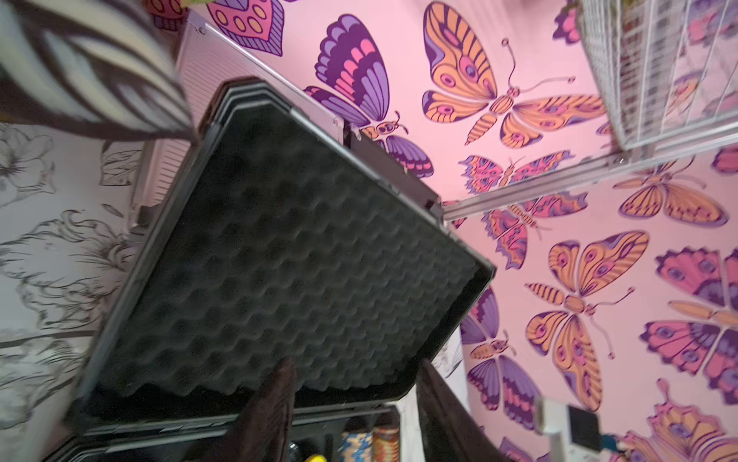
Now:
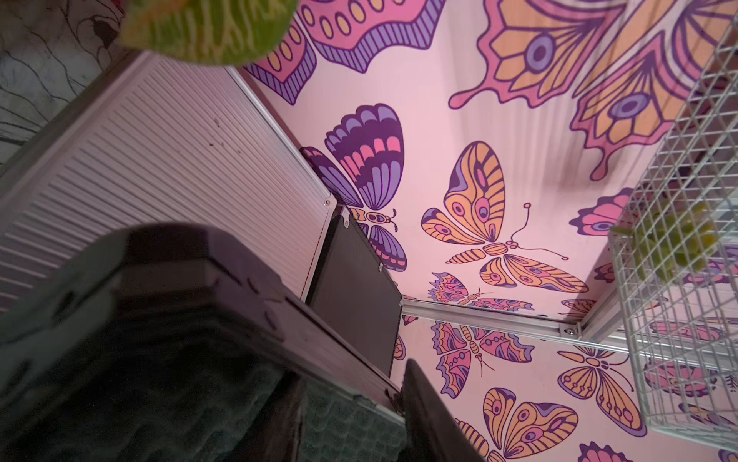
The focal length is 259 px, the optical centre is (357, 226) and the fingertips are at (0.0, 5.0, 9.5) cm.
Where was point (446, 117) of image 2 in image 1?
out of view
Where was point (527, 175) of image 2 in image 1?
[488, 10]
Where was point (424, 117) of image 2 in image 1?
[379, 7]
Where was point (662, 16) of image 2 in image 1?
out of view
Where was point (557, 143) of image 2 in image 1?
out of view
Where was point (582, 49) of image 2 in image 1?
out of view
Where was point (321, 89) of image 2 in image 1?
[295, 29]
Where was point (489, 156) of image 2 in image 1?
[447, 12]
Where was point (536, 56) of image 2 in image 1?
out of view
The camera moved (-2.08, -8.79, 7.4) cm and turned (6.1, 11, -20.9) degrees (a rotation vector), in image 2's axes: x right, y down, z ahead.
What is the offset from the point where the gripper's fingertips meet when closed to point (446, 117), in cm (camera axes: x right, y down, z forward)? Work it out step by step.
In image 1: out of view, so can't triangulate
Depth by eye ≈ 23.8 cm
Right of the camera ≈ 8.3 cm
Down from the camera ≈ -9.4 cm
Offset = (right, down, depth) - fingertips = (8.3, -9.4, 23.8) - (0.0, 5.0, 9.5) = (8.3, -14.4, 14.3) cm
Is that point where the fingertips would close? no
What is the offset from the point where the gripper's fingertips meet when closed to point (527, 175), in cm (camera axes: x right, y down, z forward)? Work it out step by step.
In image 1: (488, 10)
Lens distortion: small, but non-square pixels can throw off triangulation
Depth by eye ≈ 26.8 cm
Right of the camera ≈ 17.8 cm
Down from the camera ≈ -4.9 cm
Offset = (right, down, depth) - fingertips = (17.8, -4.9, 26.8) - (0.0, 5.0, 9.5) = (17.8, -9.9, 17.3) cm
Is that point where the fingertips would close? no
